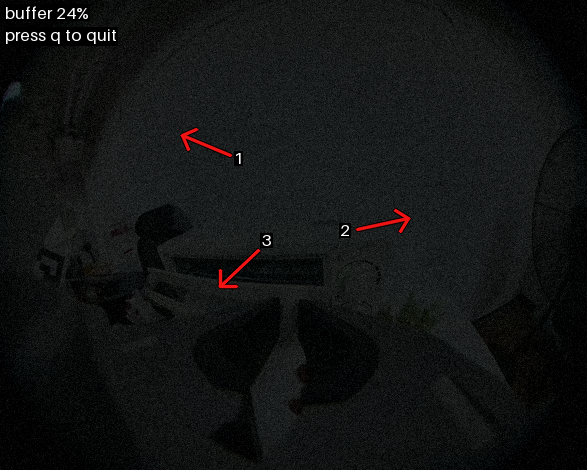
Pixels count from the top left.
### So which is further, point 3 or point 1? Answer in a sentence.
Point 1 is the more distant one.

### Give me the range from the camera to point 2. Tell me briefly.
Depth: 419 mm.

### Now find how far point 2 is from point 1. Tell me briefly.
Estimated: 1032 mm.

